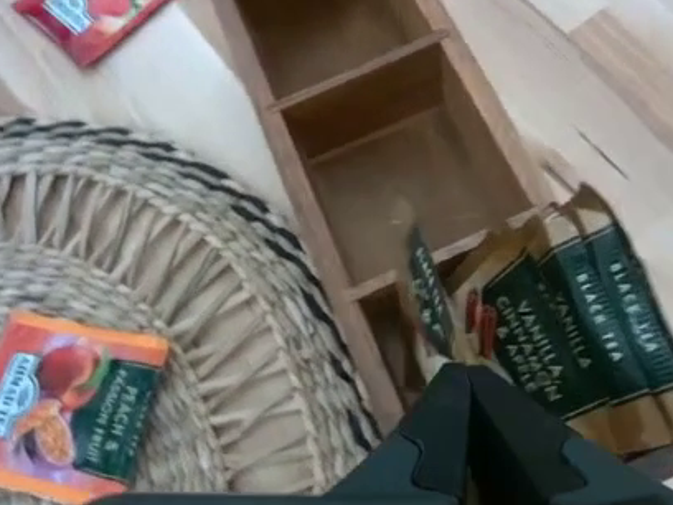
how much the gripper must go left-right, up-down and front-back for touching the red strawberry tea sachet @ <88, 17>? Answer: Approximately 17.8 centimeters to the left, 9.1 centimeters up and 20.9 centimeters forward.
